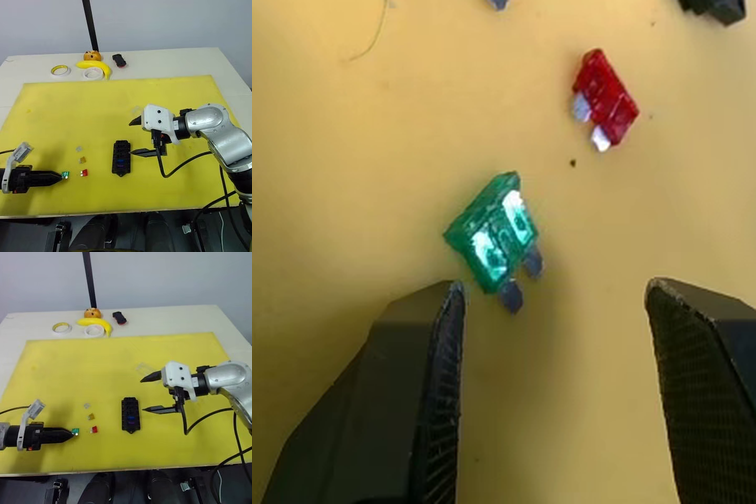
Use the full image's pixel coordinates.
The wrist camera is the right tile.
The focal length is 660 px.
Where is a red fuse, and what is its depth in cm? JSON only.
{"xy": [603, 101], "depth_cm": 14.6}
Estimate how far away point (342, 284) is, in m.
0.089
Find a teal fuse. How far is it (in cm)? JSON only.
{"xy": [491, 232], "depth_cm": 10.8}
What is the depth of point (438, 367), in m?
0.074
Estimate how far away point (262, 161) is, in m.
0.084
